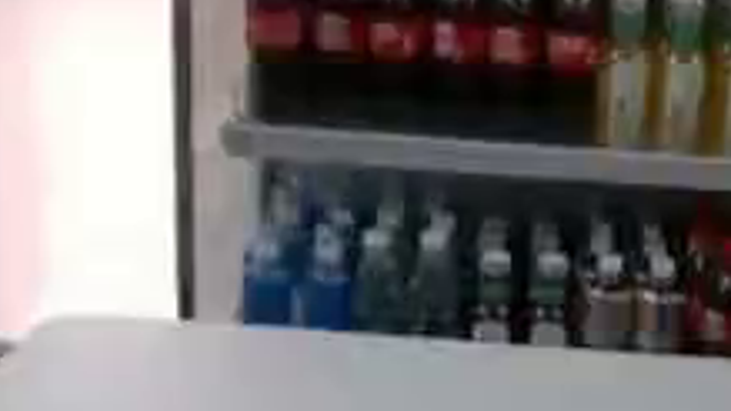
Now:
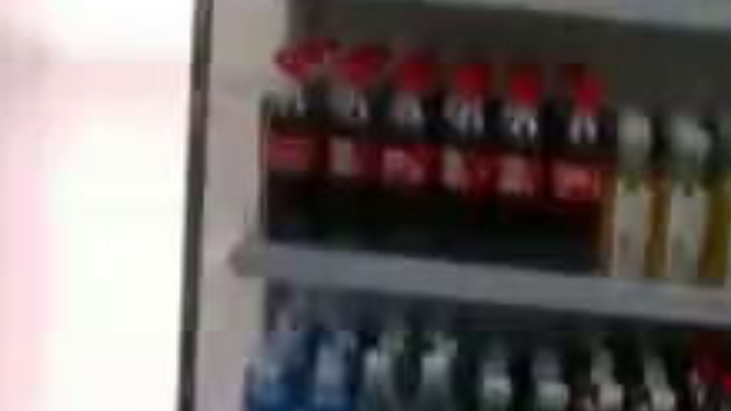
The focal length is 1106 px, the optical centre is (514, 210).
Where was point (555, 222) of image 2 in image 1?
[551, 92]
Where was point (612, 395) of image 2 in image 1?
[611, 264]
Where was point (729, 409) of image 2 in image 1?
[728, 275]
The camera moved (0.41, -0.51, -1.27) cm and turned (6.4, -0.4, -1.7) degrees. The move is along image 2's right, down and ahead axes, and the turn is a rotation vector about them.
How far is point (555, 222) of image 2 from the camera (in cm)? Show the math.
Same point in image 1: (551, 92)
Lens distortion: small
With the camera's turn undone = (551, 92) rotated by (-6.4, 0.4, 1.7) degrees = (560, 217)
Shift in x = 560 - 555 = 5 px, too small to triangulate
Estimated depth ≈ 138.5 cm
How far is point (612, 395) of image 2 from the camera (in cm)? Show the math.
Same point in image 1: (611, 264)
Lens distortion: small
With the camera's turn undone = (611, 264) rotated by (-6.4, 0.4, 1.7) degrees = (616, 392)
Shift in x = 616 - 612 = 4 px, too small to triangulate
Estimated depth ≈ 139.0 cm
